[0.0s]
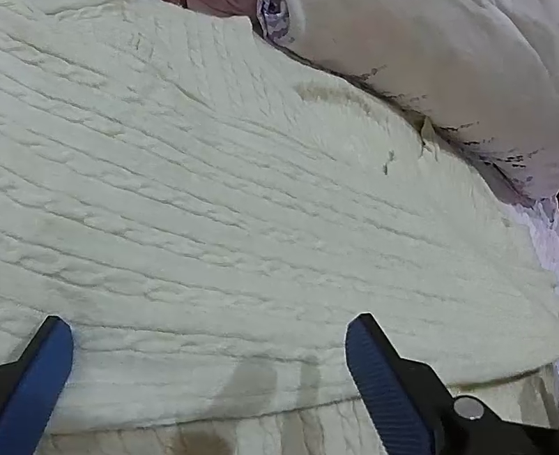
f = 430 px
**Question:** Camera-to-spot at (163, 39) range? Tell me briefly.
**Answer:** Roughly 20.5 cm from the viewpoint.

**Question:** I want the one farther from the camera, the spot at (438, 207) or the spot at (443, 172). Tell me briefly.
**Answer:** The spot at (443, 172) is farther.

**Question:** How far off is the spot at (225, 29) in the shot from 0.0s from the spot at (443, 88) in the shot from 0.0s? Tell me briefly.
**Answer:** Somewhere around 18.2 cm.

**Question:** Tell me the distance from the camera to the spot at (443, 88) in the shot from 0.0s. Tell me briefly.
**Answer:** About 31.7 cm from the camera.

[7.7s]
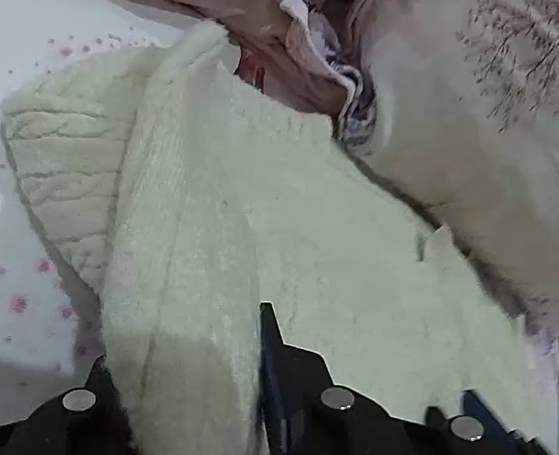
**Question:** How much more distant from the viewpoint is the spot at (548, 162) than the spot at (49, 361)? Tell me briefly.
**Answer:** Around 13.1 cm deeper.

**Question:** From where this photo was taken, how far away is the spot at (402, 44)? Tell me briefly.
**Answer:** 21.3 cm or so.

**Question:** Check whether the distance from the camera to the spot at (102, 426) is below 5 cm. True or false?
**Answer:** false

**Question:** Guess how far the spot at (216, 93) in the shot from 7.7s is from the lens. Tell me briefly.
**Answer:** About 17.3 cm from the camera.

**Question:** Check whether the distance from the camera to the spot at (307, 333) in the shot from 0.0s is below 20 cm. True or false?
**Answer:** true

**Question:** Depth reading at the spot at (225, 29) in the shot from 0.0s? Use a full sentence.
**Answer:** The spot at (225, 29) in the shot from 0.0s sits about 24.2 cm away.

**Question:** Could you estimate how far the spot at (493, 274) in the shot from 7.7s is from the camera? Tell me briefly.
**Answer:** Roughly 36.1 cm from the viewpoint.

